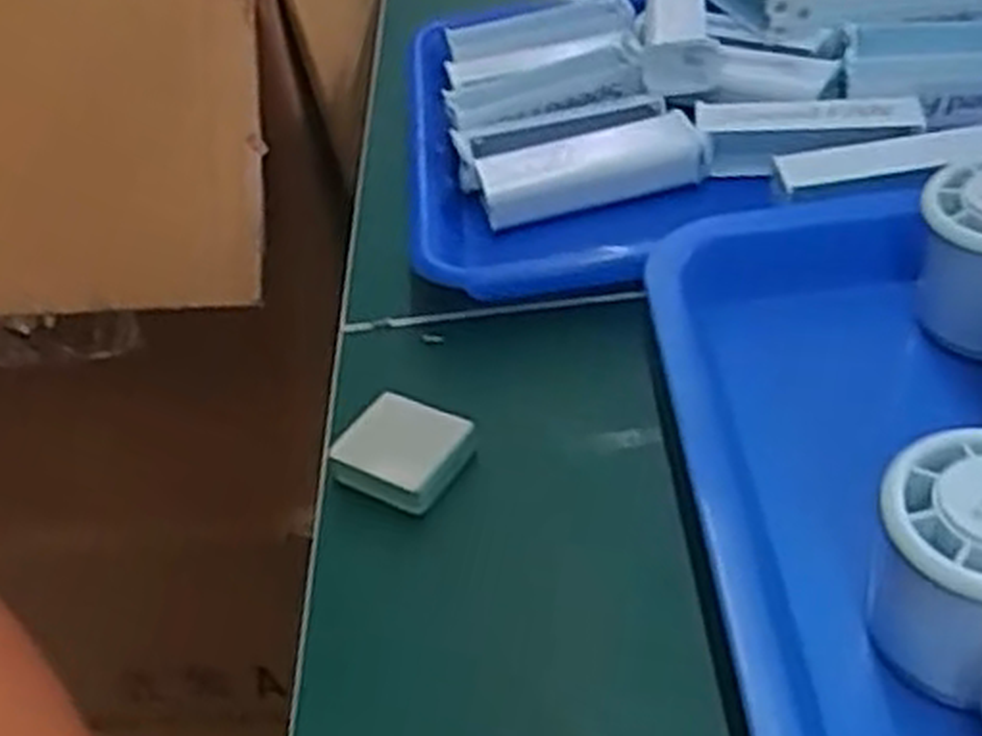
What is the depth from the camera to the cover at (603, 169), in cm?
52.1
